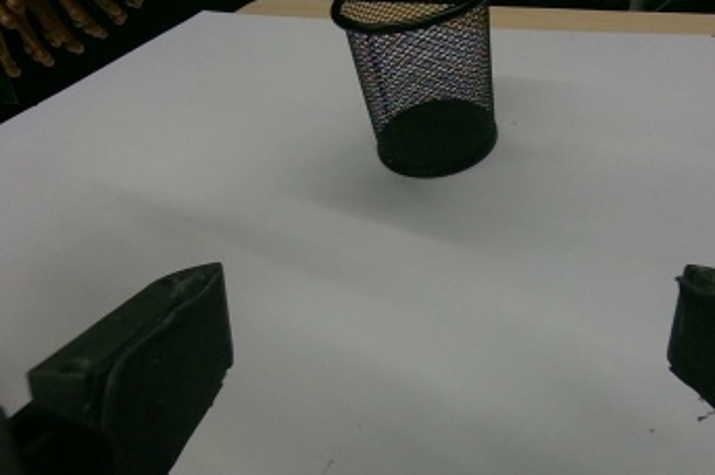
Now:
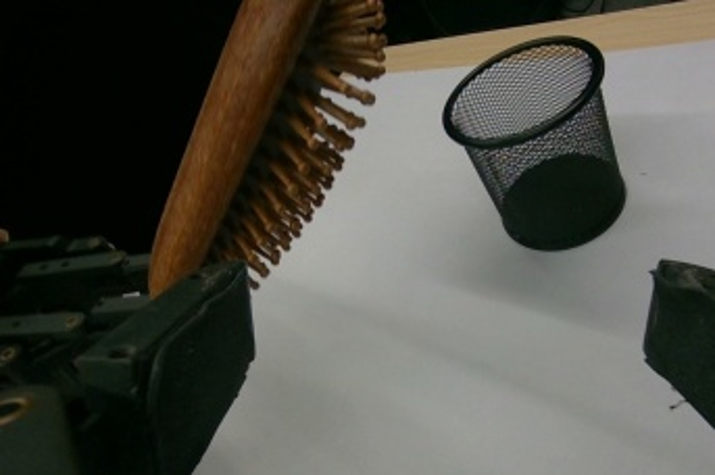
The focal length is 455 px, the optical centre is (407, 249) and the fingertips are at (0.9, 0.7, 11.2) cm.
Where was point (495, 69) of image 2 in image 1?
out of view
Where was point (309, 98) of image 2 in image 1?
out of view
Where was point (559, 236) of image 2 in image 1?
[431, 165]
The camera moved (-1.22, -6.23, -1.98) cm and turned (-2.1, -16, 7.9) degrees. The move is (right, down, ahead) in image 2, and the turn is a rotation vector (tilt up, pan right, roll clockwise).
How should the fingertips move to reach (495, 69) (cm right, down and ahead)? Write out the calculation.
Same point in image 1: out of view, so can't triangulate
Depth by eye: about 27.9 cm
Right of the camera = (x - centre x) * depth / focal length = (495 - 407) * 27.9 / 455 = 5.4 cm
Down from the camera = (y - centre y) * depth / focal length = (69 - 249) * 27.9 / 455 = -11.0 cm
Offset = (right, down, depth) - fingertips = (5.4, -11.0, 27.9) - (0.9, 0.7, 11.2) = (4.5, -11.7, 16.7) cm
Between the fingers? no
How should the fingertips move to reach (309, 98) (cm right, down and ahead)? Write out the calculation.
Same point in image 1: out of view, so can't triangulate
Depth by eye: about 15.7 cm
Right of the camera = (x - centre x) * depth / focal length = (309 - 407) * 15.7 / 455 = -3.4 cm
Down from the camera = (y - centre y) * depth / focal length = (98 - 249) * 15.7 / 455 = -5.2 cm
Offset = (right, down, depth) - fingertips = (-3.4, -5.2, 15.7) - (0.9, 0.7, 11.2) = (-4.3, -5.9, 4.5) cm
Between the fingers? no
